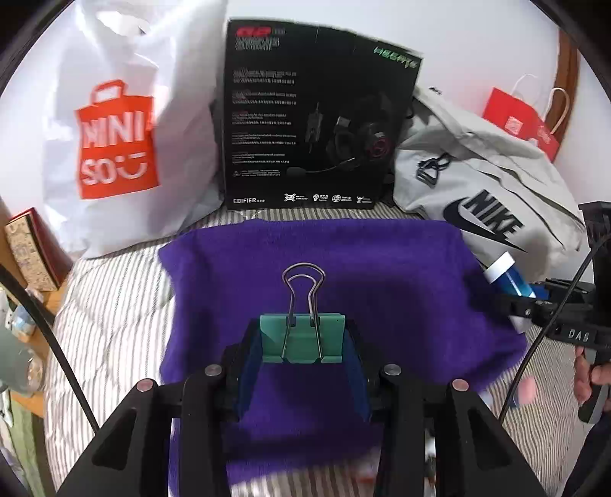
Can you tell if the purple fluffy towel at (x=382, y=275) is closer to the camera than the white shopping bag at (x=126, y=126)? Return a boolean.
false
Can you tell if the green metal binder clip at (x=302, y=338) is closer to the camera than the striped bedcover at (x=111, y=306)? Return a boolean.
true
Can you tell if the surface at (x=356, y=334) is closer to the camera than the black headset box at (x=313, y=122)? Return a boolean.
true
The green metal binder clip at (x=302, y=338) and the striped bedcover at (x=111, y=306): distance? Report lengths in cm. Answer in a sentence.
The real-world distance between the green metal binder clip at (x=302, y=338) and the striped bedcover at (x=111, y=306) is approximately 21.1 cm.
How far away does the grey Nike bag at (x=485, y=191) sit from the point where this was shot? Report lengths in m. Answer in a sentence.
From the viewpoint of this photo, the grey Nike bag at (x=485, y=191) is 0.231 m away.
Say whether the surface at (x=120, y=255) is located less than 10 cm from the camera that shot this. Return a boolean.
false
